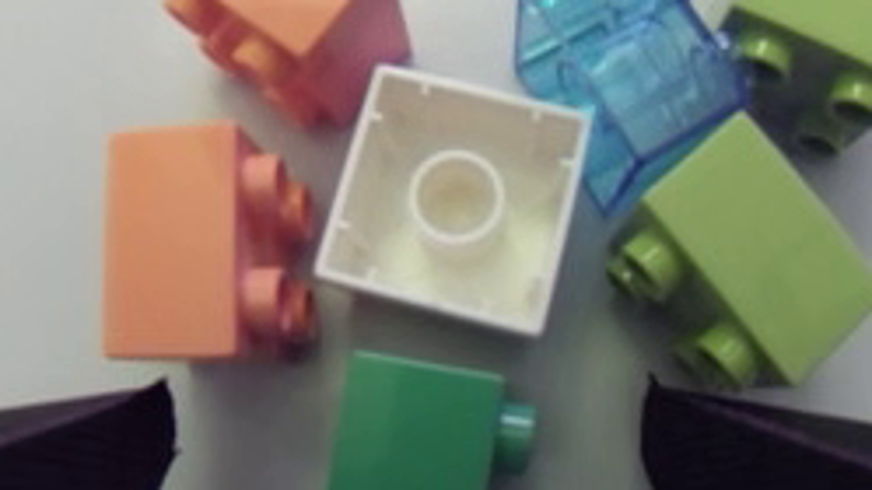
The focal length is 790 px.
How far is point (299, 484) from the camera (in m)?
0.12
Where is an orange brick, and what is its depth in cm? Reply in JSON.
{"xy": [208, 208], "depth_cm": 10.2}
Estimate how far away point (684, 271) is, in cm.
9.8
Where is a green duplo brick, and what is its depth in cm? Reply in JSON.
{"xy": [824, 15], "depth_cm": 9.9}
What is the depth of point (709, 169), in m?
0.10
